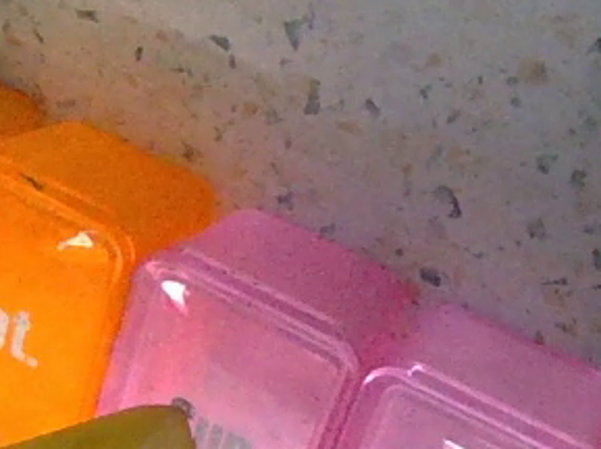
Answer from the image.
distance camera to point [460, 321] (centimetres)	10.0
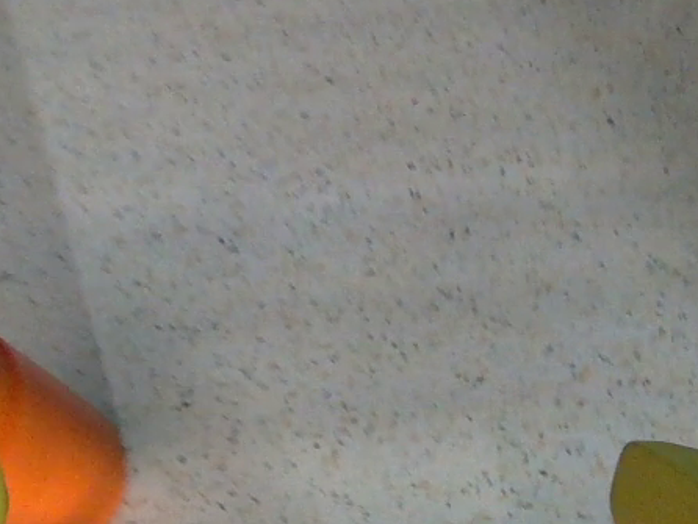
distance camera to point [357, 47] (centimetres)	32.2
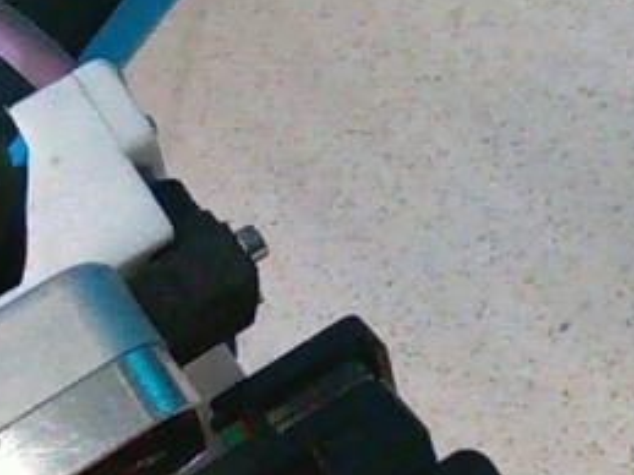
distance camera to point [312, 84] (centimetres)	56.5
